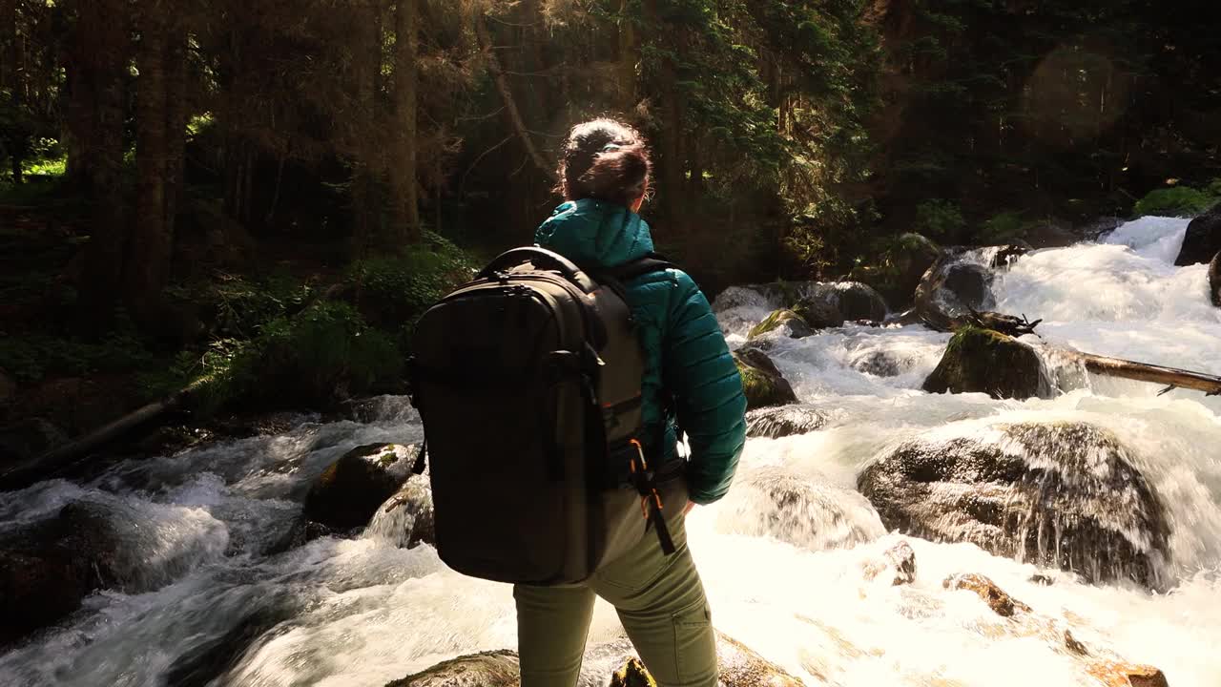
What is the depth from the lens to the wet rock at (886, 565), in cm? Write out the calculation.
Edge pixels: (863, 567), (916, 567)
Actual span across the line of sight ~ 35.4 cm
Apparent span = 916 - 863 = 53 px
Focal length ~ 740 px
Depth = focal length * actual span / apparent span = 740 * 35.4 / 53 = 494.3 cm
